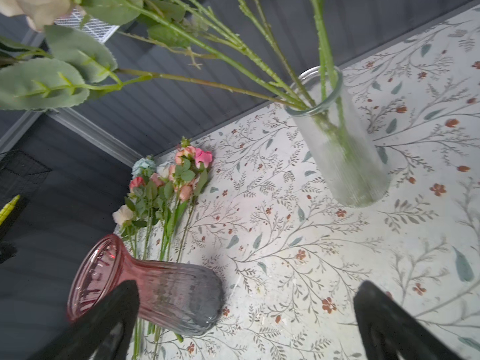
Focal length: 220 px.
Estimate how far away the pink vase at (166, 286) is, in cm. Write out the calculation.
Actual size ≈ 22.4 cm
Opposite edges: (76, 275), (223, 294)
Size in pixels = √((223 − 76)² + (294 − 275)²) = 148 px
Depth = focal length × actual size ÷ size in pixels = 220 × 22.4 ÷ 148 = 33.3 cm
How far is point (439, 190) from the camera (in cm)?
29.7
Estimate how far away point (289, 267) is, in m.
0.363
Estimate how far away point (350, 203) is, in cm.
33.9
